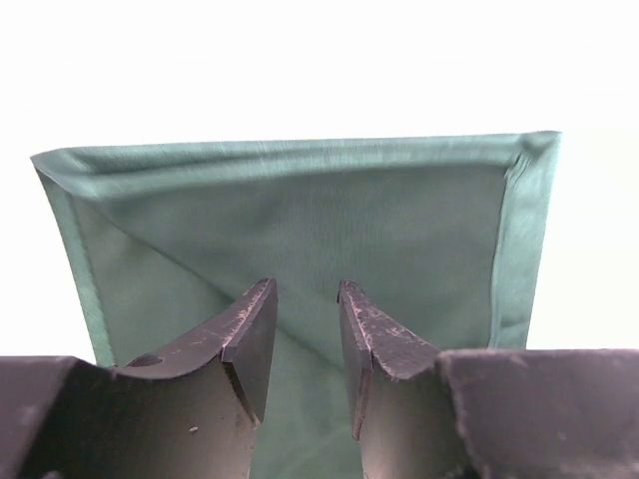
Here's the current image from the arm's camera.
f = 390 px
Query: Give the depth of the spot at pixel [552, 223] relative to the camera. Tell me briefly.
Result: The camera is 10.0 inches from the spot at pixel [552, 223].
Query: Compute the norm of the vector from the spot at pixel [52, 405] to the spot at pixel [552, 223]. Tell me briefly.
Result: ~11.1 inches
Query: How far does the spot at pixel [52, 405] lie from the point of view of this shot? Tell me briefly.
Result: That's 1.2 inches.
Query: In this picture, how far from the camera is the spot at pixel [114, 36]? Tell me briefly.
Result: Estimated at 5.9 inches.
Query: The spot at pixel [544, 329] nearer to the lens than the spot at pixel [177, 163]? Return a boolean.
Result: false
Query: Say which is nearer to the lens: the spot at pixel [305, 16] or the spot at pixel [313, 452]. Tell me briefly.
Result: The spot at pixel [305, 16], it seems.
